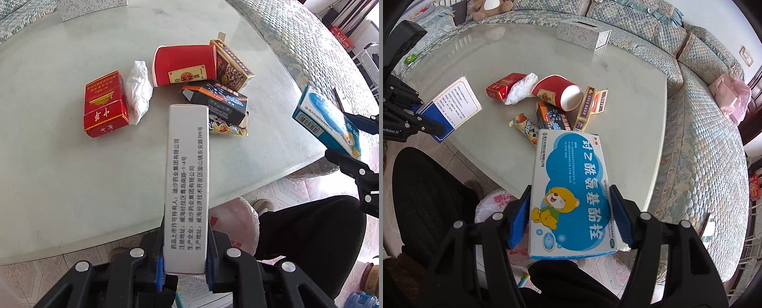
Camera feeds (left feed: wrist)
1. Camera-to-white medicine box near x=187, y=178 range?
8.0 cm
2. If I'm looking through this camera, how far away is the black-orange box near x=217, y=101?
22.6 cm
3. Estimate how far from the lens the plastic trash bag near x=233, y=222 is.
54.6 cm
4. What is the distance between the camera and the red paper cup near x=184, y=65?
21.9 cm
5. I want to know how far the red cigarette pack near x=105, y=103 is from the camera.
20.4 cm
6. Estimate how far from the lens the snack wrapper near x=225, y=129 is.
24.3 cm
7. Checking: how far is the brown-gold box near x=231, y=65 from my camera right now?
23.5 cm
